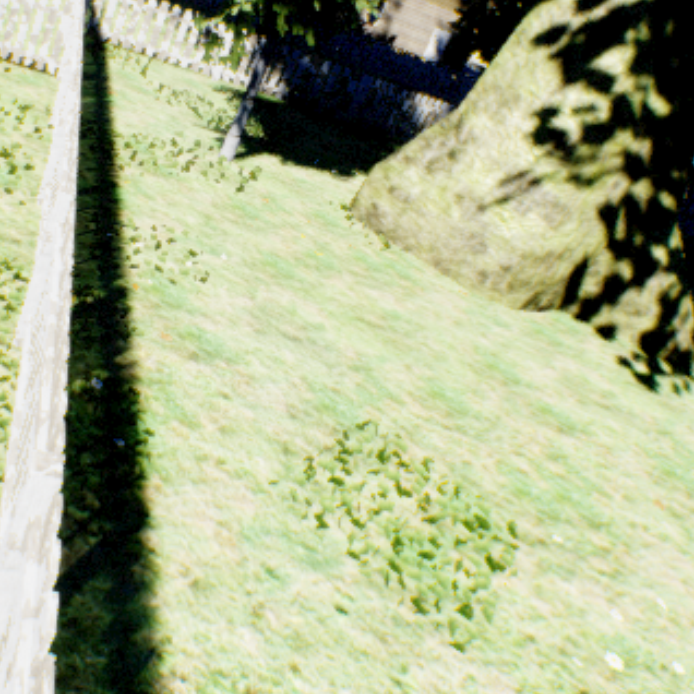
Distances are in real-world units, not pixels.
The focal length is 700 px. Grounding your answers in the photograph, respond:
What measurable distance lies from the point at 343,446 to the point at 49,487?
3.47 meters

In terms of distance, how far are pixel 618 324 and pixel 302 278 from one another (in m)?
5.46

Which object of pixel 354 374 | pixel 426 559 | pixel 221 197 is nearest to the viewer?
pixel 426 559

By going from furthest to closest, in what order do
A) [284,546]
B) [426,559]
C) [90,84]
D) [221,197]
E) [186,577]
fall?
[90,84] → [221,197] → [426,559] → [284,546] → [186,577]

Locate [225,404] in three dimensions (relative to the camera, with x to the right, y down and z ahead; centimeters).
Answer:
(-97, 43, 558)

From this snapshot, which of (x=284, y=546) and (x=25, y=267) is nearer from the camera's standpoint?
(x=284, y=546)

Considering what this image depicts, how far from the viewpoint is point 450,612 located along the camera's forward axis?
4978 mm

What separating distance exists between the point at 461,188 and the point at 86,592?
311 inches

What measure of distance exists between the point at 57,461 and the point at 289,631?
211 cm

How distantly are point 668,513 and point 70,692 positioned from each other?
5.83m

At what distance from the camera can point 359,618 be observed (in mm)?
4552

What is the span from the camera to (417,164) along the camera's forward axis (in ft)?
34.2

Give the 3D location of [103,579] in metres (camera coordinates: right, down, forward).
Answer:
(-1.32, 1.23, 3.86)

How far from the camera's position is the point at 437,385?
24.6 ft

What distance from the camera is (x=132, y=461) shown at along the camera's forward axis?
14.9 ft

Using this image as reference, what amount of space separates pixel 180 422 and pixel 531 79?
7197 millimetres

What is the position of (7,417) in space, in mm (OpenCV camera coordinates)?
(-2164, 457, 4304)

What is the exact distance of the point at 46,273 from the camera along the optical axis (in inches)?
184

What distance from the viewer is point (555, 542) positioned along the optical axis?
20.3 feet

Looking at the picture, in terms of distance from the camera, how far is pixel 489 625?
16.6 ft

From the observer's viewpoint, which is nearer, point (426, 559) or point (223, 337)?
point (426, 559)

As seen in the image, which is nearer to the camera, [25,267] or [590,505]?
[25,267]

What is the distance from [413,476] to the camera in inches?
236
